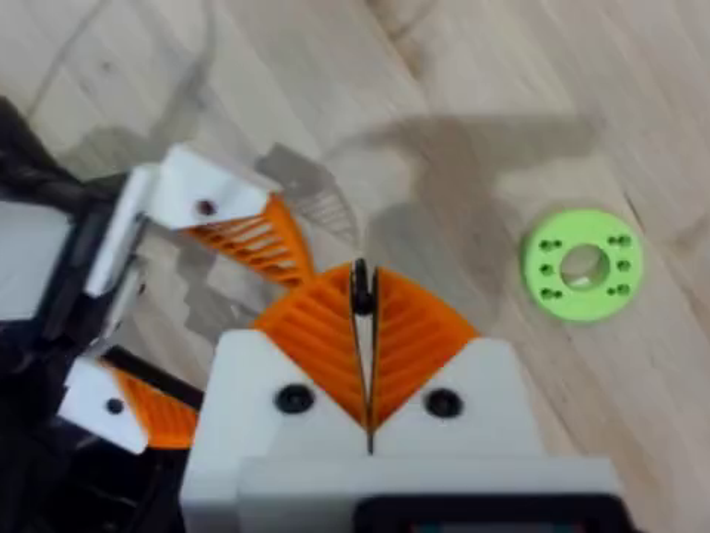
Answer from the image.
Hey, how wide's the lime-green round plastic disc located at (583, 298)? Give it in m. Roughly 0.089 meters
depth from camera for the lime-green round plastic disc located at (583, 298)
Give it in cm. Roughly 42.2 centimeters
